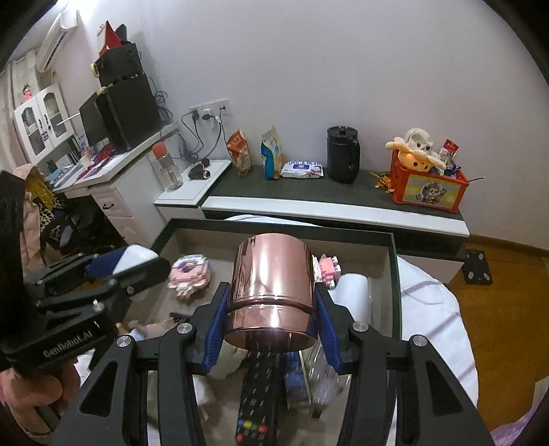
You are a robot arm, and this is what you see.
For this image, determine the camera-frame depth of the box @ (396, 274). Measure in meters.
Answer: 0.165 m
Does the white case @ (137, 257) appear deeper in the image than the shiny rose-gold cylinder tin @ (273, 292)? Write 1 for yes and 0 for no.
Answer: 1
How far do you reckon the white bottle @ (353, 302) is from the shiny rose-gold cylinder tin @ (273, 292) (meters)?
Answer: 0.098 m
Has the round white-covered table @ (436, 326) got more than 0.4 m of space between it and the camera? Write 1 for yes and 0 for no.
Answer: 0
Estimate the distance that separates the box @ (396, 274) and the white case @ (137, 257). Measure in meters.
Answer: 0.219 m
